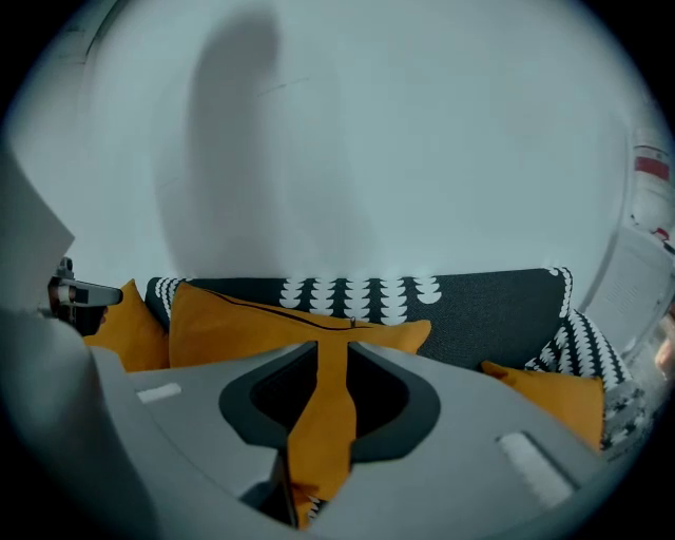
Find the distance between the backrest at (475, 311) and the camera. About 25.0cm
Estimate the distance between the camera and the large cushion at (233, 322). About 24.6cm
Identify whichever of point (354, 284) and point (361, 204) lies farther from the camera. Point (354, 284)
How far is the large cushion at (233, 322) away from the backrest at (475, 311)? About 46.0cm
